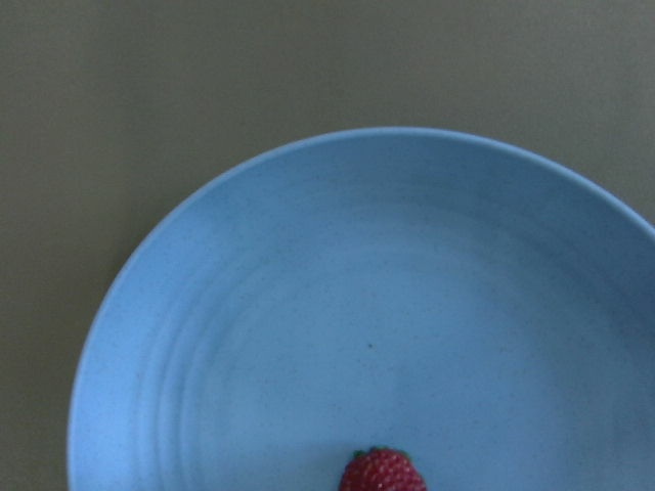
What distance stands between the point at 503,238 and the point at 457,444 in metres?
0.08

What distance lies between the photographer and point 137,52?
196 millimetres

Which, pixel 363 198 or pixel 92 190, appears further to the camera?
pixel 92 190

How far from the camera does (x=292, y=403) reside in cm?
18.6

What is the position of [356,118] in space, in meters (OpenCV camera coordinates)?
(0.011, -0.048, 0.179)

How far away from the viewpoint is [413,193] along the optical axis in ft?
0.56

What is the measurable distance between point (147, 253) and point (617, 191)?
0.541 ft

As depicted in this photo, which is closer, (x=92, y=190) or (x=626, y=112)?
(x=626, y=112)

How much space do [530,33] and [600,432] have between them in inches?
5.63

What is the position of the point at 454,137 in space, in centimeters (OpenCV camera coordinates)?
(4.2, -3.5, 15.5)

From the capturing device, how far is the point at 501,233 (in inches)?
6.64

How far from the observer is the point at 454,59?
0.17 m

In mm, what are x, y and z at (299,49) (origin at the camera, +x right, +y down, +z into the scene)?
(-11, -75, 183)

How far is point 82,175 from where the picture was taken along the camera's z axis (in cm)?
20.1

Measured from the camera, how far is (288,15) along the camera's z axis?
18.4cm

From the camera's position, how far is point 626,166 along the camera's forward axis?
0.532ft

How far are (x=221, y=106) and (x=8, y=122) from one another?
100 millimetres

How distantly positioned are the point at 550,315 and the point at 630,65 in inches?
3.56

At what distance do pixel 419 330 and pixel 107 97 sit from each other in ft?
0.52

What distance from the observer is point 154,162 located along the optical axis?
0.20 m

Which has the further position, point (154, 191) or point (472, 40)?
point (154, 191)
